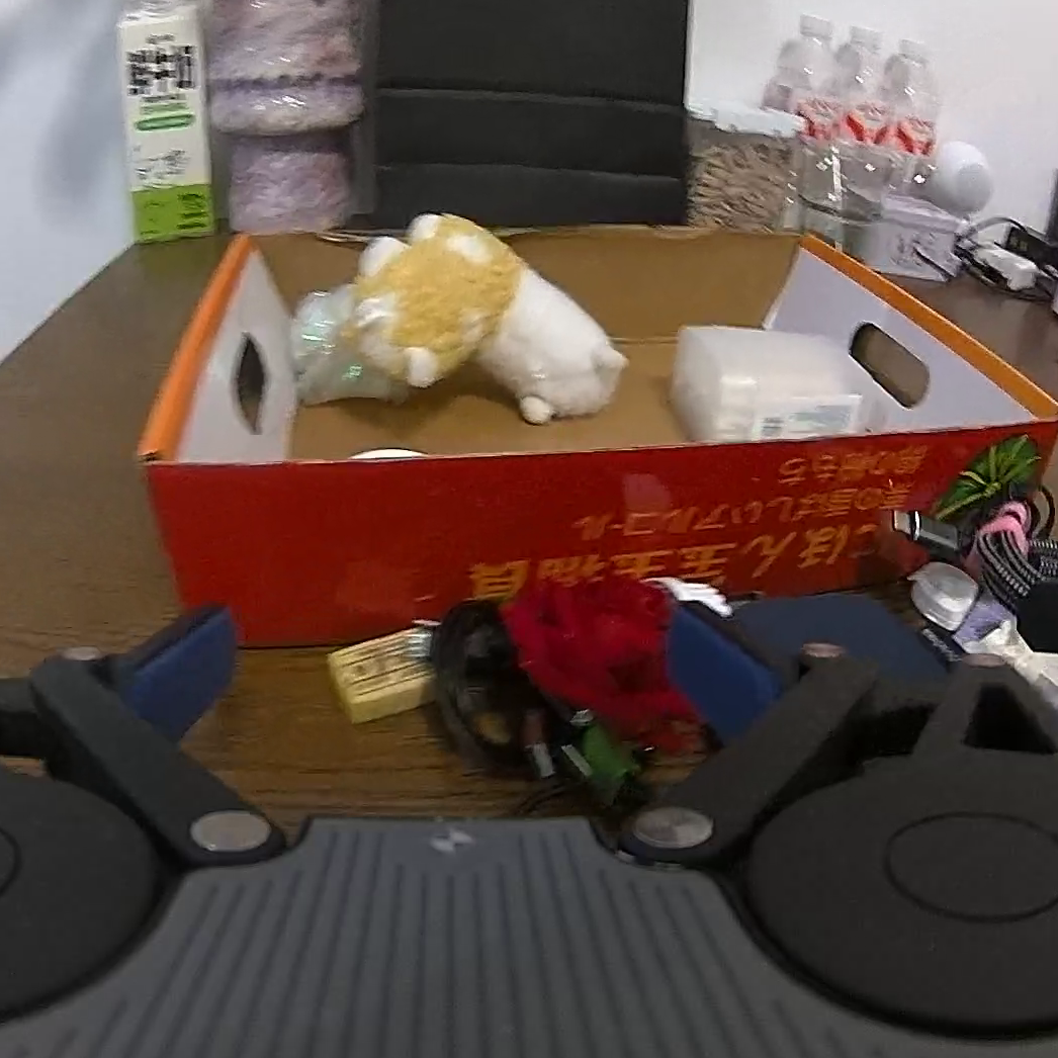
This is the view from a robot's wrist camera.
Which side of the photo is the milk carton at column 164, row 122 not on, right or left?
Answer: Right.
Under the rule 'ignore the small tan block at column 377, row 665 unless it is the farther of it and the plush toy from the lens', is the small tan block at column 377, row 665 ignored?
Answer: Yes.
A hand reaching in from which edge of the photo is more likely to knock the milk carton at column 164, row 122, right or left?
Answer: Left.
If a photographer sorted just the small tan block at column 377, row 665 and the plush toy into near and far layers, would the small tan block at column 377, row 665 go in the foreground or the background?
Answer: The foreground.
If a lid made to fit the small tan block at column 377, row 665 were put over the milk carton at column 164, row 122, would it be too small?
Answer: Yes.
